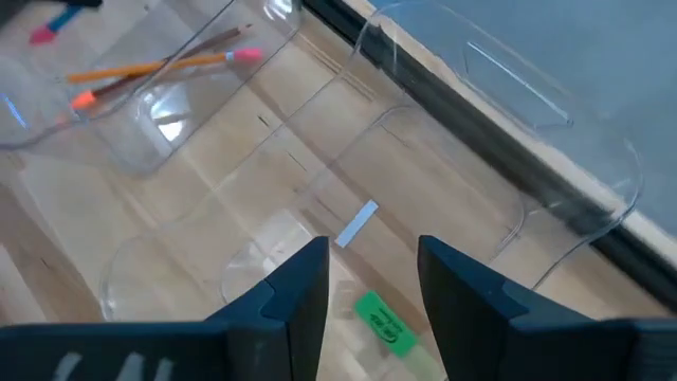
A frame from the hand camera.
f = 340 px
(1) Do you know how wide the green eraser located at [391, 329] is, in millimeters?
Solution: 20
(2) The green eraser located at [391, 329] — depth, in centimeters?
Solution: 25.2
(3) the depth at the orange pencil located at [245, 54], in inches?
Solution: 13.0
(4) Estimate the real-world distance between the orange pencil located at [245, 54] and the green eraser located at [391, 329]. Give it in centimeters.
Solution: 27.9
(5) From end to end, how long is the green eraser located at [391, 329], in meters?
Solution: 0.050
